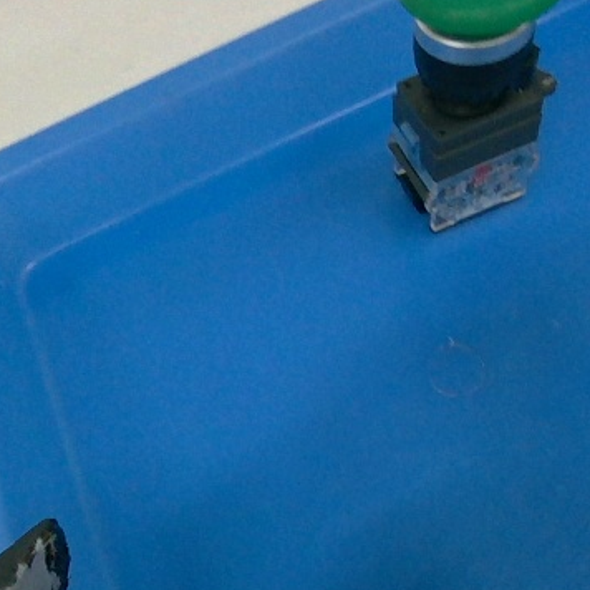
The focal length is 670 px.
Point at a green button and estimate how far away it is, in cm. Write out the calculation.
Position in the image: (469, 7)
Opposite edges: (405, 6), (551, 6)
Size in the image = 551 - 405 = 146 px
Actual size ≈ 3.2 cm
Depth = focal length · actual size / size in the image = 670 · 3.2 / 146 = 14.7 cm
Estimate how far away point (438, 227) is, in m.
0.205
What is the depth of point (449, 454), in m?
0.179
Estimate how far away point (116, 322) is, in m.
0.216
